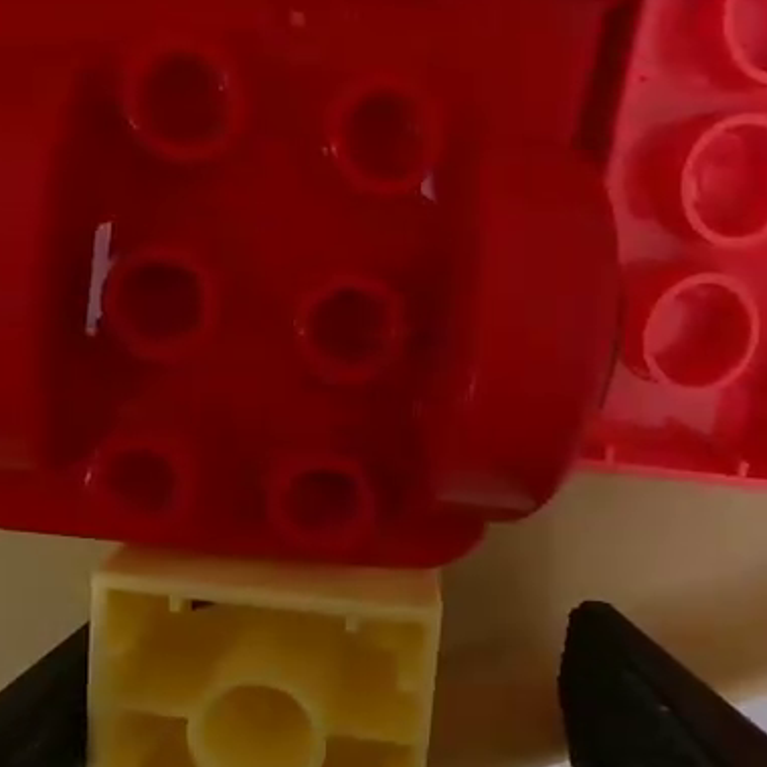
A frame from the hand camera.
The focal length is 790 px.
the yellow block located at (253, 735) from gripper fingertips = 26mm
